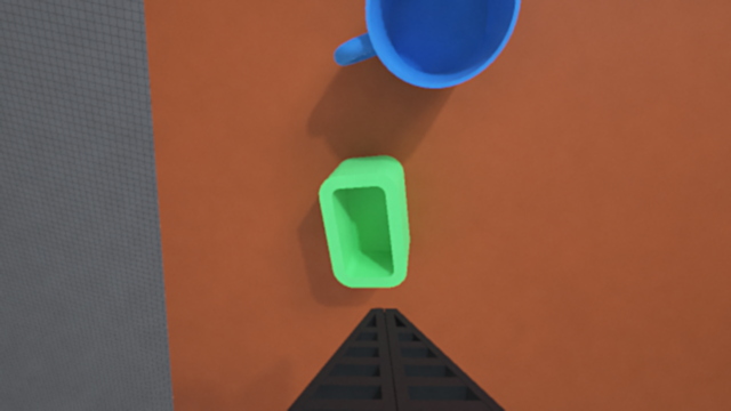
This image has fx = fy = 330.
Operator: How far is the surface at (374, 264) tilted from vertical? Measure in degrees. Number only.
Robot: 0
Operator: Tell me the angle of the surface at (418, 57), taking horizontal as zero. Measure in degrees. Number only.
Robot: 0
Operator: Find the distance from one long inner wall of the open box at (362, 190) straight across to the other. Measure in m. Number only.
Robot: 0.038
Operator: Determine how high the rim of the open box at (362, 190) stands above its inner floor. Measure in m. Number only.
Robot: 0.040
